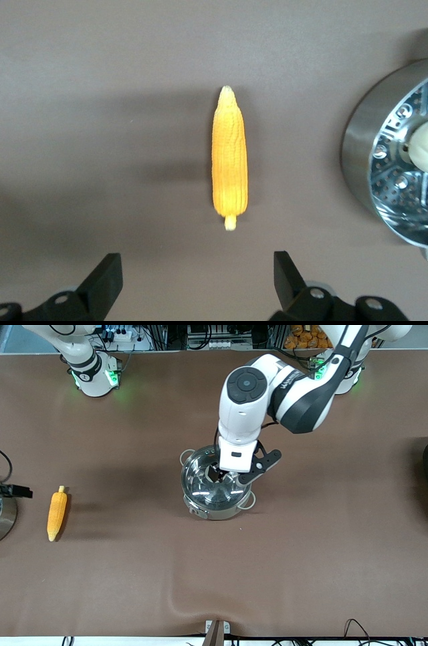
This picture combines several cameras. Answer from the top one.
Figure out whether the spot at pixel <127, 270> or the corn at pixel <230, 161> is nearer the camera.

The corn at pixel <230, 161>

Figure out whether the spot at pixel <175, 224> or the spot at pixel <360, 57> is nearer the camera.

The spot at pixel <360, 57>

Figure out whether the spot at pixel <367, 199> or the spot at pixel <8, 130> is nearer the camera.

The spot at pixel <367, 199>

